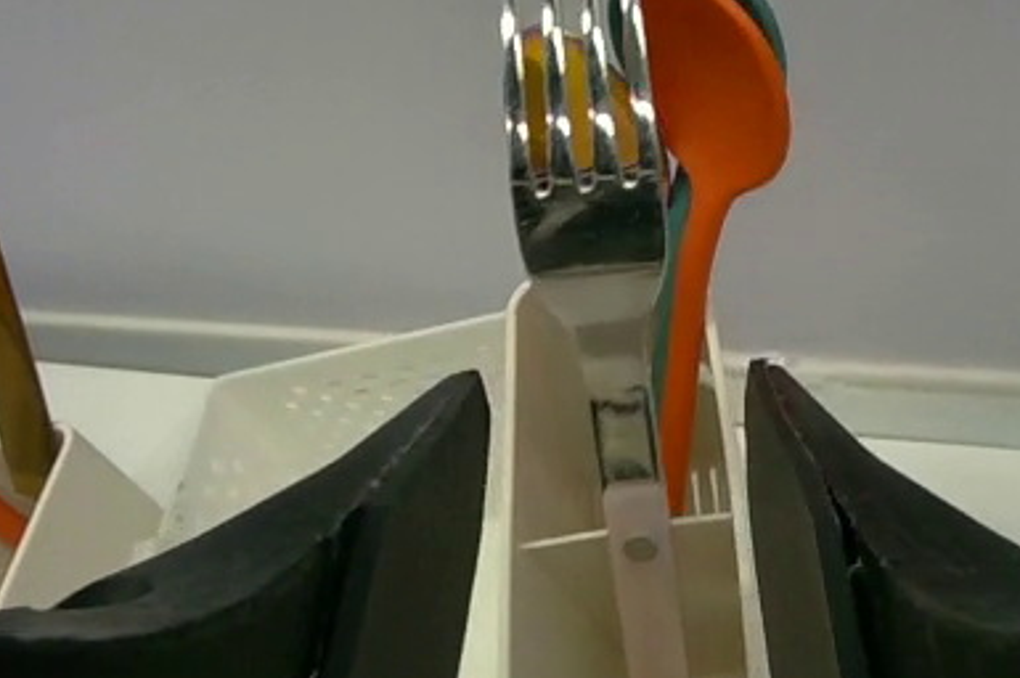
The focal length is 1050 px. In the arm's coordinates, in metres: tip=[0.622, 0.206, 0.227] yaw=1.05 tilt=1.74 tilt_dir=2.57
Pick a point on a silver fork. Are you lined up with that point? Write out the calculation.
Silver fork: at (589, 218)
Going straight down, the gripper lands at: (724, 638)
Error right in the image ~ 0.003 m
Error up in the image ~ 0.012 m
Image right, in the arm's axes = (cos(yaw), sin(yaw)) = (cos(1.05), sin(1.05)) = (0.498, 0.867)
Image up, in the arm's axes = (-sin(yaw), cos(yaw)) = (-0.867, 0.498)
Move = error right * image right + error up * image up = 0.003 * (0.498, 0.867) + 0.012 * (-0.867, 0.498) = (-0.009, 0.009) m
Target = tip + move = (0.622, 0.206) + (-0.009, 0.009) = (0.613, 0.215) m
Distance to move = sqrt((-0.009)**2 + 0.009**2) = 0.013 m
Lined up (within 0.02 m)? 0.013 < 0.02, so yes
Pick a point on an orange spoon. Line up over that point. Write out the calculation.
Orange spoon: at (719, 80)
Going straight down, the gripper lands at: (724, 638)
Error right in the image ~ 0.021 m
Error up in the image ~ 0.064 m
Image right, in the arm's axes = (cos(yaw), sin(yaw)) = (cos(1.05), sin(1.05)) = (0.498, 0.867)
Image up, in the arm's axes = (-sin(yaw), cos(yaw)) = (-0.867, 0.498)
Move = error right * image right + error up * image up = 0.021 * (0.498, 0.867) + 0.064 * (-0.867, 0.498) = (-0.045, 0.050) m
Target = tip + move = (0.622, 0.206) + (-0.045, 0.050) = (0.577, 0.256) m
Distance to move = sqrt((-0.045)**2 + 0.050**2) = 0.067 m
Lined up already (within 0.02 m)? 0.067 >= 0.02, so no
